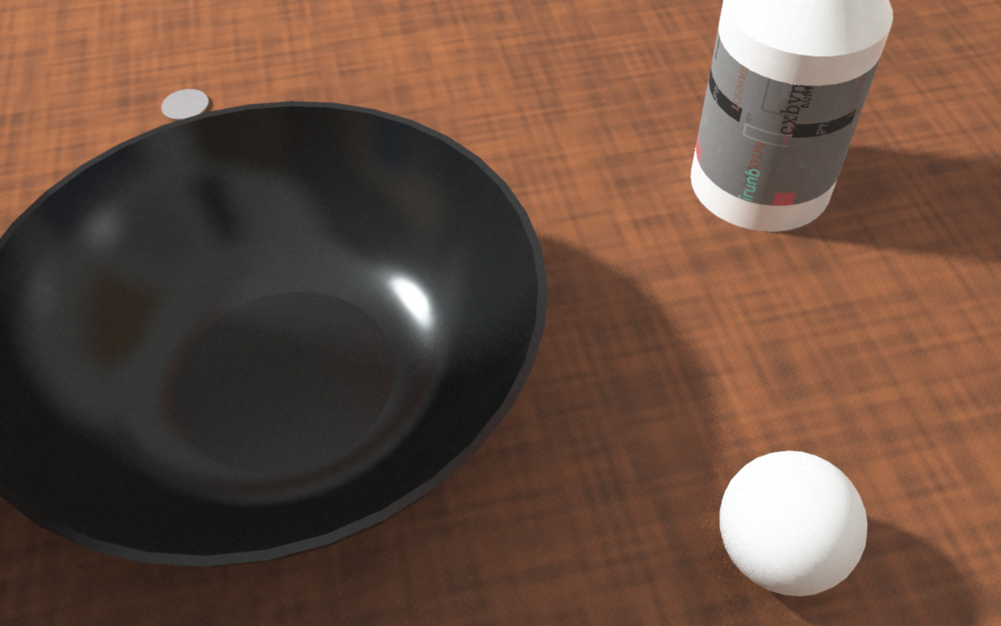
The distance from the camera to the coin seen at (184, 104) is 0.45 metres.
From where the picture was taken, the bowl seen at (260, 332) is about 0.36 metres away.
Seen from the camera, the surface at (114, 526) lies at a depth of 0.28 metres.
Checking the ball seen at (793, 523) against the surface at (242, 282), the farther from the camera turns out to be the surface at (242, 282).
Going straight from the surface at (611, 282) to the coin seen at (184, 104) covers 0.22 metres.
Along the camera's viewing axis, the surface at (614, 435) is 0.34 metres out.
Comparing how far the surface at (737, 1) and the surface at (8, 214) are from the camera, the farther is the surface at (8, 214).
